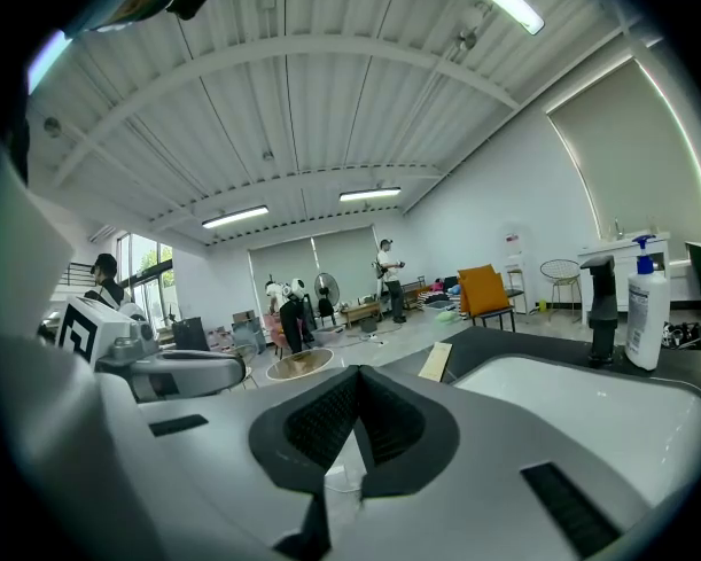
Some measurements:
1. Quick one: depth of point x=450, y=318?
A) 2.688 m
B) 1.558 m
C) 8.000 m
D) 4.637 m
A)
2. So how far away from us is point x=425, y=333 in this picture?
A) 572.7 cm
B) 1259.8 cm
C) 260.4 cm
C)
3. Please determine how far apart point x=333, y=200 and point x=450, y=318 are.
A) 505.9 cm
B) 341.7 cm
B)
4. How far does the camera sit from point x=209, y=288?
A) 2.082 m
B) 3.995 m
B)
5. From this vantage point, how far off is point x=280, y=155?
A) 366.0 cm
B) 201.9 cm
B)
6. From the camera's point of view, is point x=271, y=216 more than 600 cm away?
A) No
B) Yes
A)
